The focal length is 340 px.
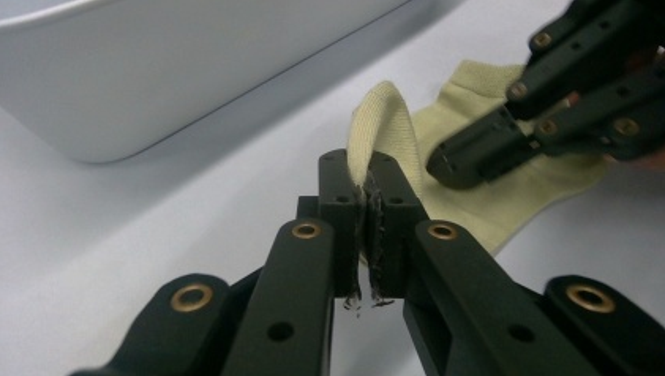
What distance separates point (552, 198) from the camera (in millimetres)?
169

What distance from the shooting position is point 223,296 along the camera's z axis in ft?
0.198

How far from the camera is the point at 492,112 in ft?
0.482

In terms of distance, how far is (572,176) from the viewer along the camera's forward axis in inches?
6.79

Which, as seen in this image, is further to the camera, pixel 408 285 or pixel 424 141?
pixel 424 141

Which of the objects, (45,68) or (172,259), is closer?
(45,68)

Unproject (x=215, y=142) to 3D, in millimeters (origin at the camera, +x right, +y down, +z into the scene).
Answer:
(-62, -24, 181)

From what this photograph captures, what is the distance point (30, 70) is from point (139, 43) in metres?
0.036

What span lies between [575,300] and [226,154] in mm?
158

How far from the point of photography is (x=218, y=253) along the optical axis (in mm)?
150

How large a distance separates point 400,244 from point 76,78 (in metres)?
0.130

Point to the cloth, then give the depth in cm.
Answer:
(392,117), 12.5 cm

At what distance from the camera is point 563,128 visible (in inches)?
4.88

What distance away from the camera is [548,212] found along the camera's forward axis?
0.171 metres

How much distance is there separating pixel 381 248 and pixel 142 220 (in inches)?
4.86

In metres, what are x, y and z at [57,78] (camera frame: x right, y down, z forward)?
(-0.098, -0.039, 0.121)

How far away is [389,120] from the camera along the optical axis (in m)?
0.124
